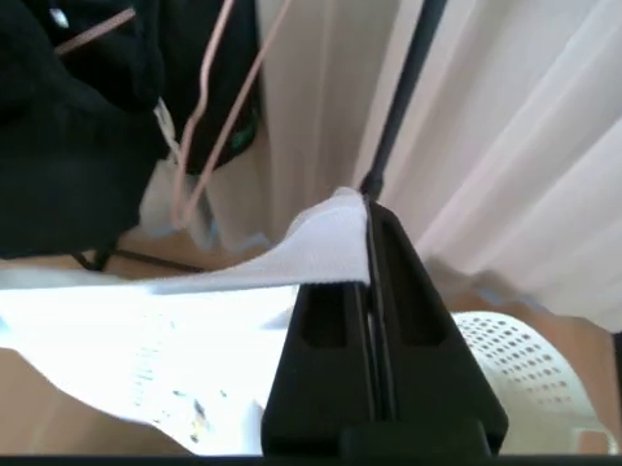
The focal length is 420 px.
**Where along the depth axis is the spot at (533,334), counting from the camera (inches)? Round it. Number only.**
42

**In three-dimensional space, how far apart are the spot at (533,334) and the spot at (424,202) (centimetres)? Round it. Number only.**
46

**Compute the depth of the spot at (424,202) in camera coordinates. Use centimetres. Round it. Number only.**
101

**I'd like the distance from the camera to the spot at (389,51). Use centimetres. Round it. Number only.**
62

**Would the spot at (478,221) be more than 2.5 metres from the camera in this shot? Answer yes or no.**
No.

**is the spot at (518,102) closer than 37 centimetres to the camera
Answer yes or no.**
No.

